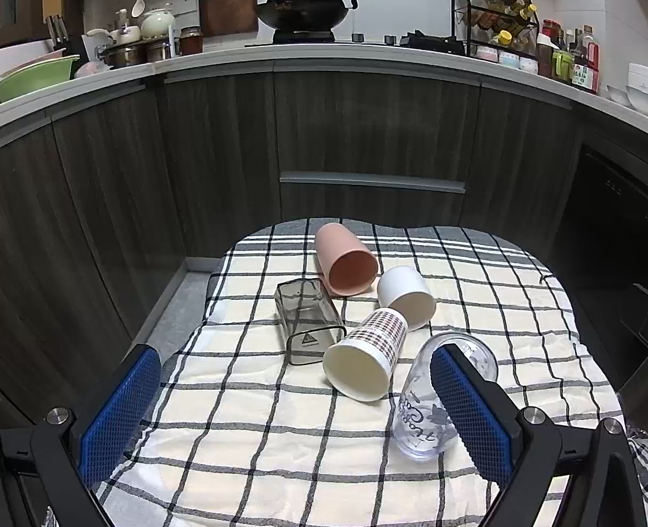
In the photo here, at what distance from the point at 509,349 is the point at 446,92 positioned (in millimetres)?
731

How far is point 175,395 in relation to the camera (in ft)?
1.038

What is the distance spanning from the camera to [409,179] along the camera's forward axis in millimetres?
966

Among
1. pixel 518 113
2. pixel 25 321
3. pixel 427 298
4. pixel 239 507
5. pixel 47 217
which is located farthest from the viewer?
pixel 518 113

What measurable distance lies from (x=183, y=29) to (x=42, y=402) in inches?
55.82

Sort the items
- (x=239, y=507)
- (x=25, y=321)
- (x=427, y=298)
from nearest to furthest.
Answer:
1. (x=239, y=507)
2. (x=427, y=298)
3. (x=25, y=321)

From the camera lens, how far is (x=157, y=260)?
3.201 feet

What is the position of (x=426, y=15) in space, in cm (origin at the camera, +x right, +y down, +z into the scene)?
(47.4, -106.7, 107.3)

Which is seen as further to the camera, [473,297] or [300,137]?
[300,137]

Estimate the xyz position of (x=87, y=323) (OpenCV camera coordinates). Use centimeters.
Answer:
(-56.6, 15.2, 63.1)

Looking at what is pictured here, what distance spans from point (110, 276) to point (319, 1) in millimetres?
1027

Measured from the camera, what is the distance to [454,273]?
50.7 cm

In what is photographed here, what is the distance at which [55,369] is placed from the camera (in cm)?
50.5

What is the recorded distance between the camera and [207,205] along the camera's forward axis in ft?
3.482

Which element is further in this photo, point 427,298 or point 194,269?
point 194,269

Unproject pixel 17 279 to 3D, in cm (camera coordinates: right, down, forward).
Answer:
(-56.7, 3.6, 41.0)

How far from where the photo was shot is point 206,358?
363mm

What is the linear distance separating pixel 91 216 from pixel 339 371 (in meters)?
0.683

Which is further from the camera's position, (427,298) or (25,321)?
(25,321)

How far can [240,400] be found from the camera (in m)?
0.320

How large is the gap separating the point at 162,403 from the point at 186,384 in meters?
0.036

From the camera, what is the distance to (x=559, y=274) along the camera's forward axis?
95.5 cm

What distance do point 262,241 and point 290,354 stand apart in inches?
10.25
